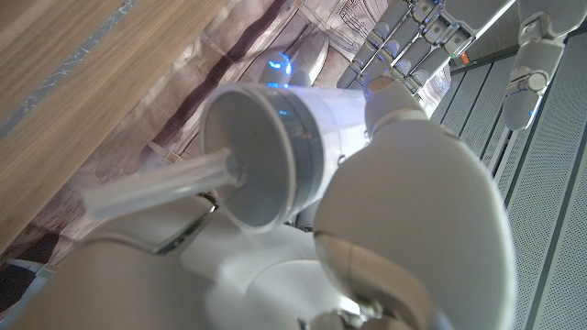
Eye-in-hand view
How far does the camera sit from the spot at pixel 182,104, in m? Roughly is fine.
0.50 m.
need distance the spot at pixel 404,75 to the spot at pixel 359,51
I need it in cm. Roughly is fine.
5 cm.
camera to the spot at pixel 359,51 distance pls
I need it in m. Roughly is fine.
0.21 m.
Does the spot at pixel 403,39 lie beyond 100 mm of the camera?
Yep.
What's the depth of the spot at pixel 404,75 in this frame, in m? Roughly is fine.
0.21 m.
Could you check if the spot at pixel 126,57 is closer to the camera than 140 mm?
Nope.
